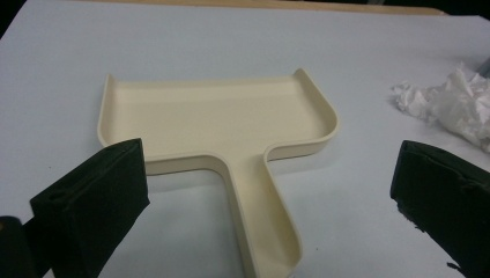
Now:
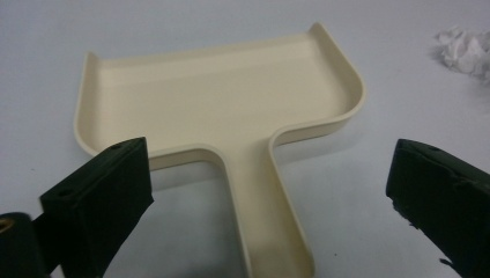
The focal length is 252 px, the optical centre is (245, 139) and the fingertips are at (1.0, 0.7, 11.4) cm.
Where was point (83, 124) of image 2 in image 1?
[104, 130]
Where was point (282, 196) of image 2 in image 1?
[275, 197]
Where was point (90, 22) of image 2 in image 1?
[107, 50]
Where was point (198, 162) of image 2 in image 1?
[202, 170]
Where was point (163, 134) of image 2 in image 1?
[172, 143]
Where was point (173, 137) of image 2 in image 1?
[181, 146]
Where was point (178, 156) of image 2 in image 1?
[186, 161]
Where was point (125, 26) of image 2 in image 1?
[138, 56]
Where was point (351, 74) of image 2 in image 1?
[327, 108]
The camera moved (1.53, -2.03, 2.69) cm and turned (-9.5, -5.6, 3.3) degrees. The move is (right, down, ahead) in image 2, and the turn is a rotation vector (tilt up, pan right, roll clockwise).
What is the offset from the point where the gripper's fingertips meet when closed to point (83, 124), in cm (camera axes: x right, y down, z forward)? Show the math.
In image 1: (104, 130)
Lens distortion: small
Without the rotation = (104, 130) rotated by (9.5, 5.6, -3.3) degrees = (131, 96)
Parallax in x = 131 - 83 = 48 px
Pixels from centre = 131 - 245 = -114 px
Depth = (focal length * move right - pixels from centre * move ahead) / parallax = (252 * 1.53 - (-114) * 2.69) / 48 = (385.56 - (-306.66)) / 48 = 692.22 / 48 = 14.4 cm
Right of the camera = (x - centre x) * depth / focal length = (83 - 245) * 14.4 / 252 = -9.3 cm
Down from the camera = (y - centre y) * depth / focal length = (124 - 139) * 14.4 / 252 = -0.9 cm
Offset = (right, down, depth) - fingertips = (-9.3, -0.9, 14.4) - (1.0, 0.7, 11.4) = (-10.3, -1.6, 3.0) cm
Would closing now pinch that exact spot? no
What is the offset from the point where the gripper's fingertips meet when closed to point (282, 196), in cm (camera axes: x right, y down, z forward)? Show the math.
In image 1: (275, 197)
Lens distortion: small
Without the rotation = (275, 197) rotated by (9.5, 5.6, -3.3) degrees = (301, 152)
Parallax in y = 152 - 196 = -44 px
Pixels from centre = 152 - 139 = 13 px
Depth = (focal length * move down - pixels from centre * move ahead) / parallax = (252 * (-2.03) - 13 * 2.69) / (-44) = (-511.56 - 34.97) / (-44) = -546.53 / (-44) = 12.4 cm
Right of the camera = (x - centre x) * depth / focal length = (282 - 245) * 12.4 / 252 = 1.8 cm
Down from the camera = (y - centre y) * depth / focal length = (196 - 139) * 12.4 / 252 = 2.8 cm
Offset = (right, down, depth) - fingertips = (1.8, 2.8, 12.4) - (1.0, 0.7, 11.4) = (0.8, 2.1, 1.0) cm
Would closing now pinch that exact spot? no
